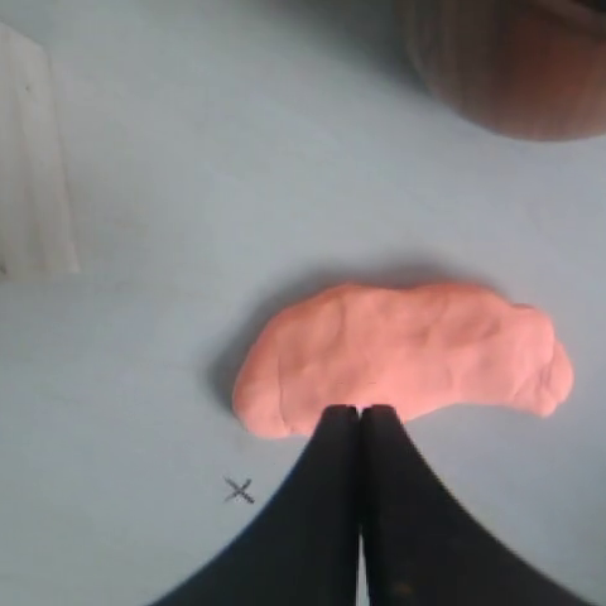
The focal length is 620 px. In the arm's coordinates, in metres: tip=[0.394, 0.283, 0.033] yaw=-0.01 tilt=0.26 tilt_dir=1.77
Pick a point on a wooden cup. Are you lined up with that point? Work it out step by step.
Wooden cup: pixel (558, 65)
Where the gripper would land: (366, 389)
Error right in the picture ≈ 0.030 m
Error up in the picture ≈ 0.070 m
Picture right, in the arm's axes = (cos(yaw), sin(yaw)) = (cos(-0.01), sin(-0.01)) = (1.000, -0.010)
Picture up, in the arm's axes = (-sin(yaw), cos(yaw)) = (0.010, 1.000)
Move = error right · picture right + error up · picture up = 0.030 · (1.000, -0.010) + 0.070 · (0.010, 1.000) = (0.031, 0.070) m
Goal = tip + move = (0.394, 0.283) + (0.031, 0.070) = (0.425, 0.353) m
Distance to move = √(0.031² + 0.070²) = 0.077 m
Lined up (within 0.02 m)? 0.077 ≥ 0.02, so no
